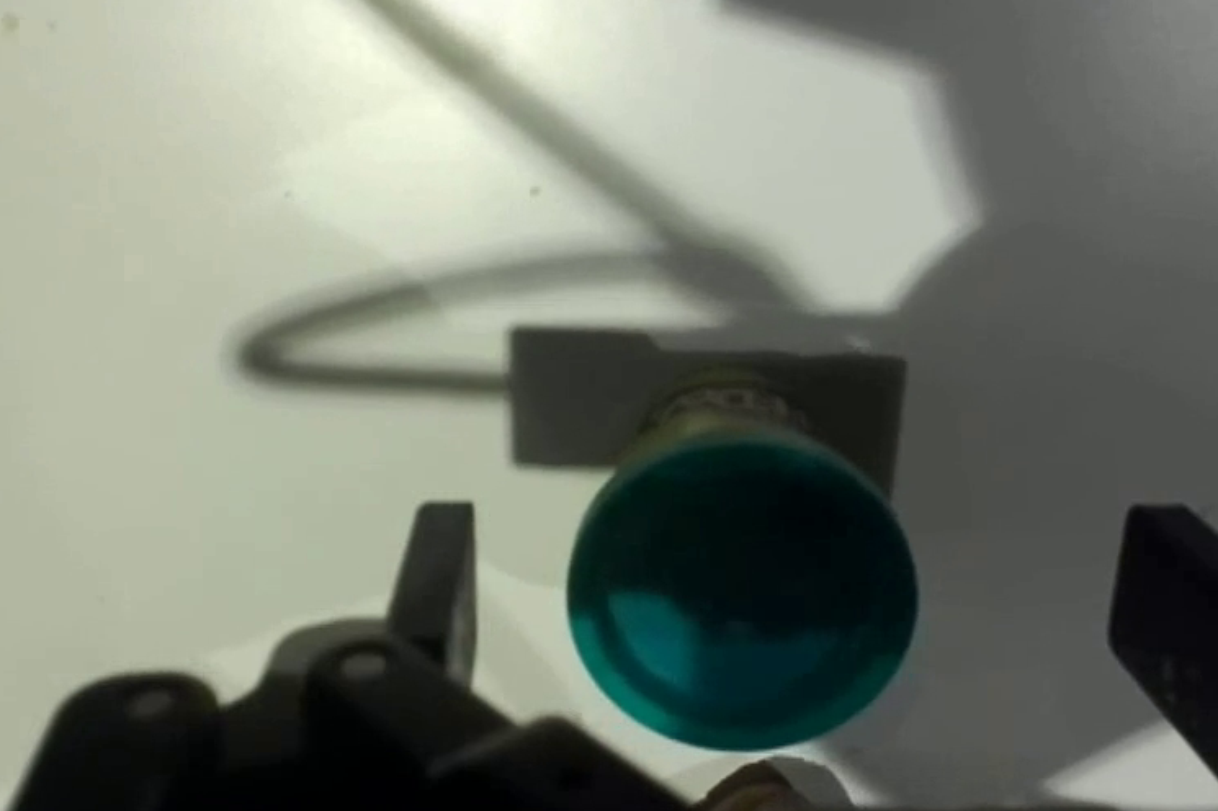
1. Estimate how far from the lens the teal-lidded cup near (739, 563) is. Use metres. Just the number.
0.178
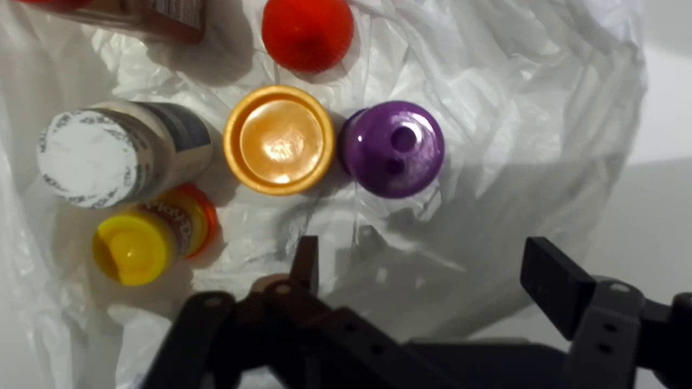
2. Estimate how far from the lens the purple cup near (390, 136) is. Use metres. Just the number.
0.176
